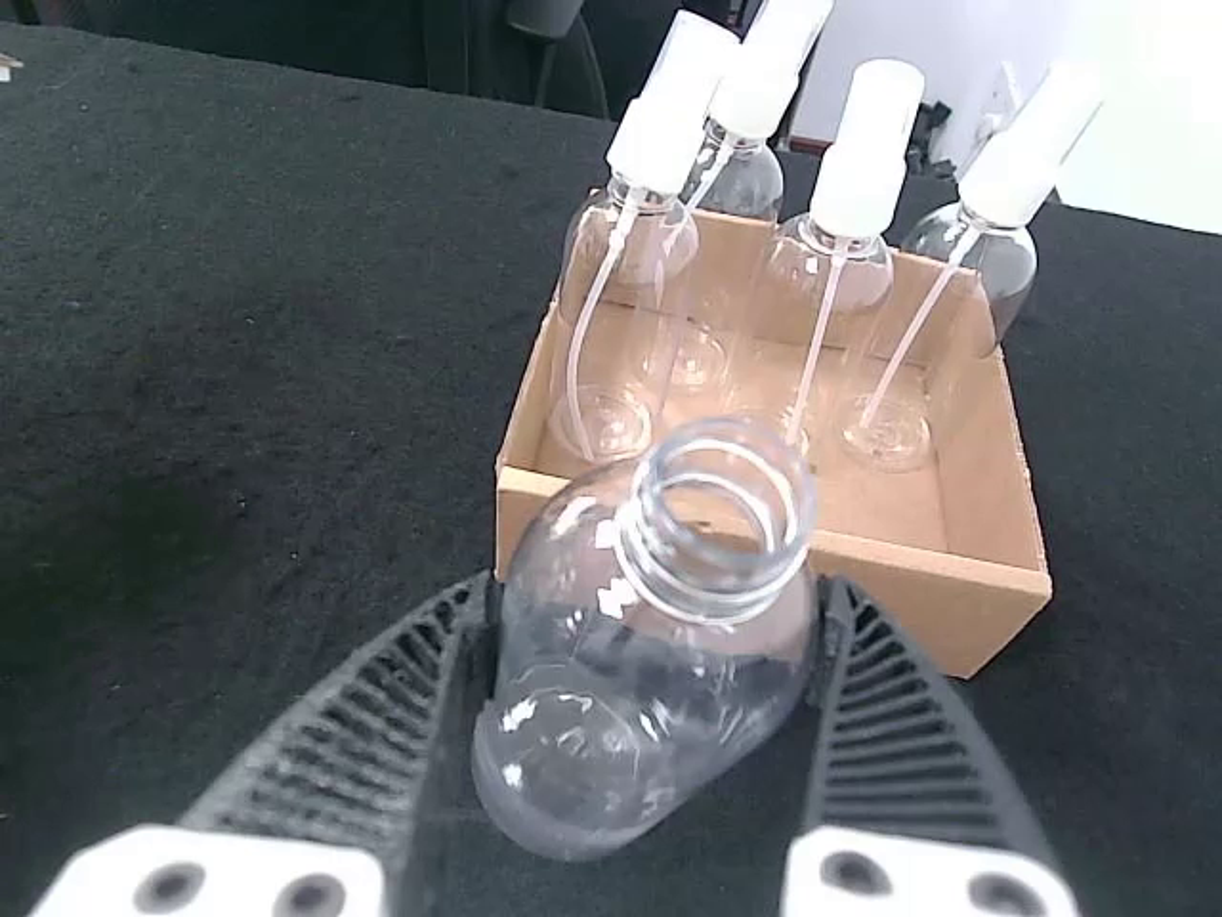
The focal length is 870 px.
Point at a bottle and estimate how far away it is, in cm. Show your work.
Position in the image: (655, 635)
Edges: (502, 608), (807, 672)
Apparent size = sqrt((807 - 502)^2 + (672 - 608)^2) = 312 px
True size ≈ 4.3 cm
Depth = focal length * true size / apparent size = 870 * 4.3 / 312 = 12.0 cm
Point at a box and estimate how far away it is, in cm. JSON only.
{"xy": [978, 581], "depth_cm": 23.7}
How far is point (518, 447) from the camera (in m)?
0.26
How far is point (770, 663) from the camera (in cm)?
11.6
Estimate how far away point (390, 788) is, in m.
0.09
